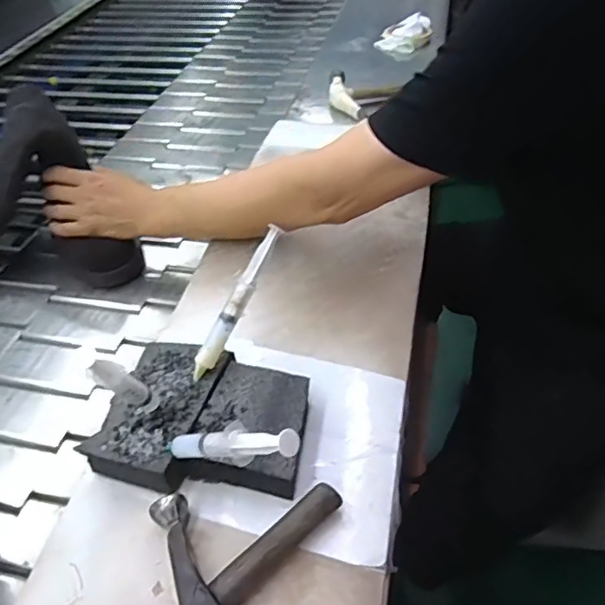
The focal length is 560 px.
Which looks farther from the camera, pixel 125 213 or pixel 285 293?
pixel 125 213

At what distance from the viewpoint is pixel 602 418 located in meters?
0.817

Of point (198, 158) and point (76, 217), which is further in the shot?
point (198, 158)

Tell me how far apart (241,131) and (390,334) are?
0.588 metres

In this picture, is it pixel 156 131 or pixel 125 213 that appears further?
pixel 156 131

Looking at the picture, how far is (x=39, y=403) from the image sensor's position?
59.4 centimetres

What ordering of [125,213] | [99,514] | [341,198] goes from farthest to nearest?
[125,213]
[341,198]
[99,514]

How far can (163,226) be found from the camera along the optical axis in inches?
26.72

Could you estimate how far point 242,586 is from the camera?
377 millimetres

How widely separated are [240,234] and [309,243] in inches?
3.16

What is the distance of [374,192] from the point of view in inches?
21.31

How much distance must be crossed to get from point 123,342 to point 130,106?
65.2 centimetres

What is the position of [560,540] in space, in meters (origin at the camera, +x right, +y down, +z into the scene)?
(0.451, 0.416, 0.986)

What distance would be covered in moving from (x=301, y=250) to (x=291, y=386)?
0.211 m

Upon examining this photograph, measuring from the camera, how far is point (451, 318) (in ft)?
3.672

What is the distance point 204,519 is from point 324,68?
919 millimetres

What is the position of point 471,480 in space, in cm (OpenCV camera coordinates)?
(27.6, 29.2, 92.3)

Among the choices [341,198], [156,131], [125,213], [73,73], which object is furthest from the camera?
[73,73]

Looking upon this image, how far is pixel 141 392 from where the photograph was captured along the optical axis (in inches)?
16.66

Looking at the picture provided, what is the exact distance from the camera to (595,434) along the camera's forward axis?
0.832 metres

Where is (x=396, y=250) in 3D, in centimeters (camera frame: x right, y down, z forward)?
(10.7, -6.0, 64.1)

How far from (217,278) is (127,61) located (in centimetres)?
95.6

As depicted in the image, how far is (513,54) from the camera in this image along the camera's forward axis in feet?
2.209
